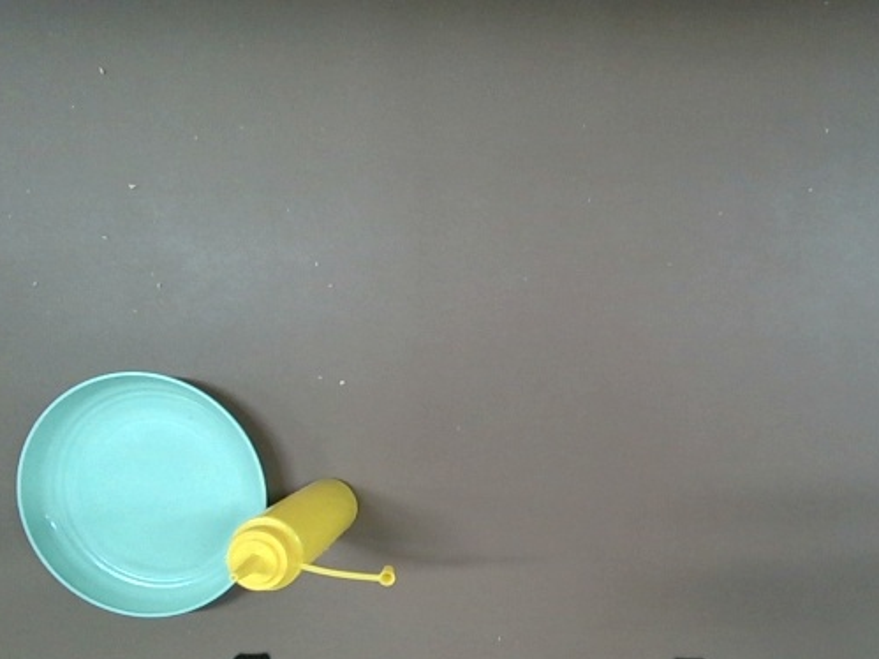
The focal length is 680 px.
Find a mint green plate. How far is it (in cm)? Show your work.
Pixel: (141, 476)
Edge pixels: (89, 600), (185, 383)
Size in the image = √((185 - 89)² + (600 - 383)²) = 237 px
True size ≈ 19.7 cm
Depth = focal length × true size / size in the image = 680 × 19.7 / 237 = 56.5 cm
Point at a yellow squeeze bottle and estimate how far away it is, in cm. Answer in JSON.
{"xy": [279, 545], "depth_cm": 40.8}
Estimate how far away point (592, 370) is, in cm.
54.3
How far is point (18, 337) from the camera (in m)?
0.546
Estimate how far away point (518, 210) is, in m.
0.530
